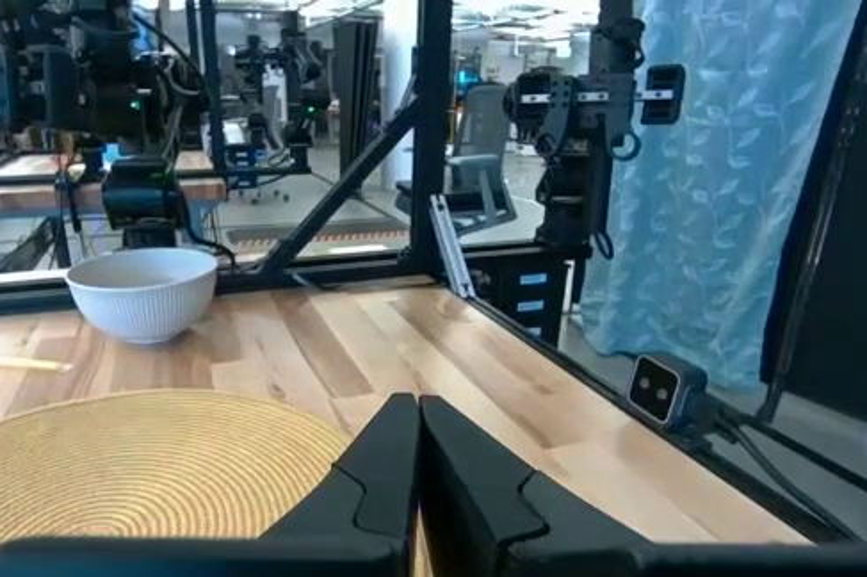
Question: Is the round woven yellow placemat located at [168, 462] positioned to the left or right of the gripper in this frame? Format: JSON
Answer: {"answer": "left"}

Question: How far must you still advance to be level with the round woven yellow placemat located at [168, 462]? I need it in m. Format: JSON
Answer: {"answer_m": 0.246}

